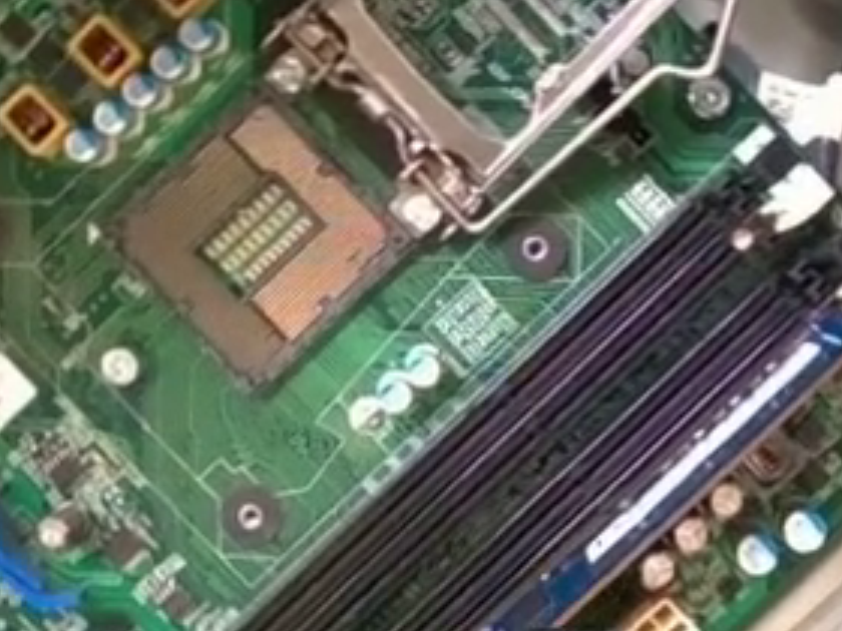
The breadth of the square CPU socket near <260, 244> is about 39mm.
A straight line from the green motherboard near <127, 19> to the square CPU socket near <260, 244> would be 49mm long.
